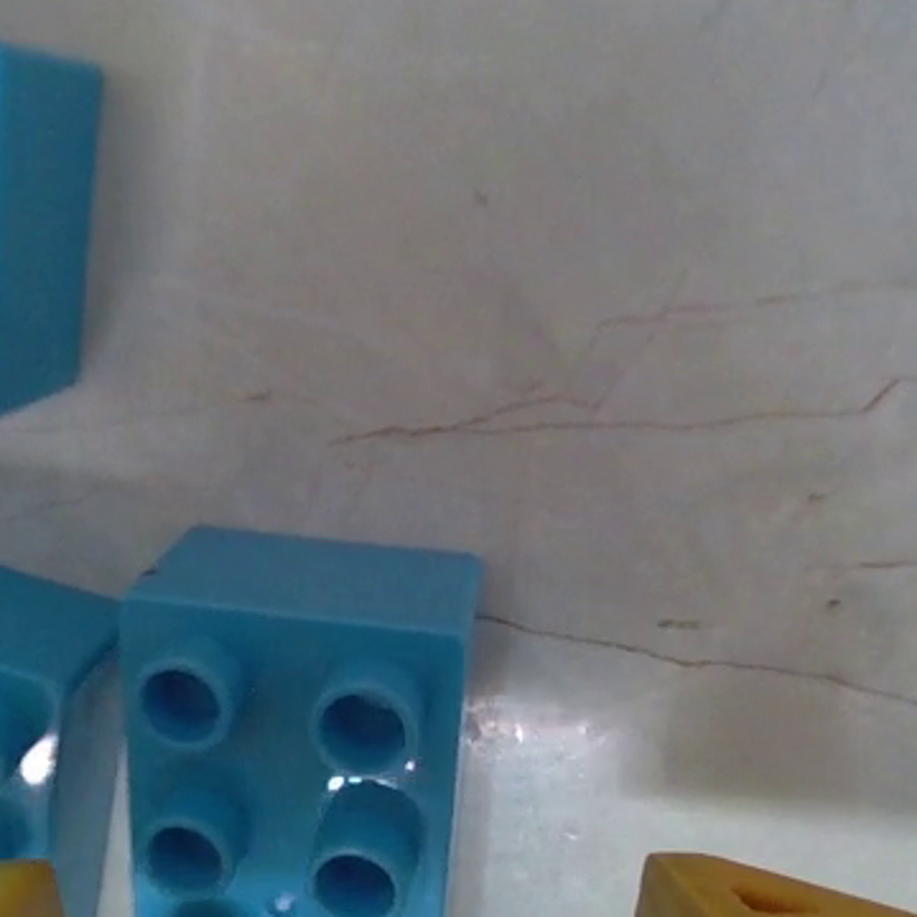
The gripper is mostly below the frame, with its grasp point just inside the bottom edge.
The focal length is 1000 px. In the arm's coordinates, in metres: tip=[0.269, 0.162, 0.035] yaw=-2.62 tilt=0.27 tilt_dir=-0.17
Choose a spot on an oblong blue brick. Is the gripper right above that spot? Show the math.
Oblong blue brick: pixel (304, 841)
Going straight down, the gripper lands at: (345, 913)
Error right in the image: about -0.003 m
Error up in the image: about 0.006 m
Image right, in the arm's axes = (cos(yaw), sin(yaw)) = (cos(-2.62), sin(-2.62)) = (-0.867, -0.498)
Image up, in the arm's axes = (-sin(yaw), cos(yaw)) = (0.498, -0.867)
Move = error right * image right + error up * image up = -0.003 * (-0.867, -0.498) + 0.006 * (0.498, -0.867) = (0.006, -0.004) m
Goal = tip + move = (0.269, 0.162) + (0.006, -0.004) = (0.275, 0.158) m
Distance to move = sqrt(0.006^2 + (-0.004)^2) = 0.007 m
Lined up (within 0.02 m)? 0.007 < 0.02, so yes
